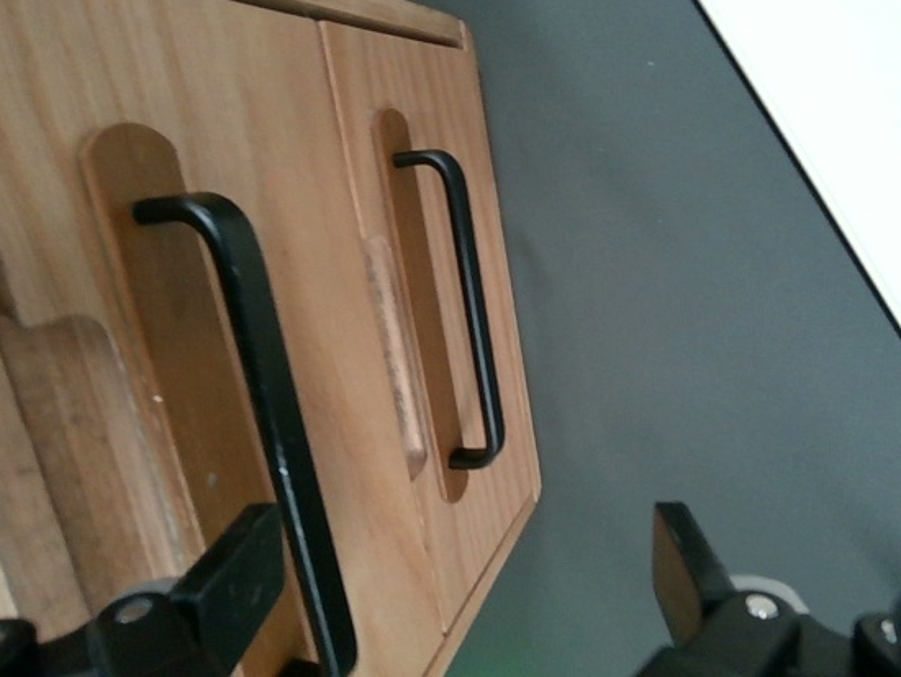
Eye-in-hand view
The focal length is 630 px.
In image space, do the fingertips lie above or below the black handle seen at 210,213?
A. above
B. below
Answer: B
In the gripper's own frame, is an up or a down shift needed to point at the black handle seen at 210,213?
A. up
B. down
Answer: A
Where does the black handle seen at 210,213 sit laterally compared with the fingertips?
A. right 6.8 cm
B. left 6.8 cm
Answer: B
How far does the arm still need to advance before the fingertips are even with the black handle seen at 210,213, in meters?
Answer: 0.022 m
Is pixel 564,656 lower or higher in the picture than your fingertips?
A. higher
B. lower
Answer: B
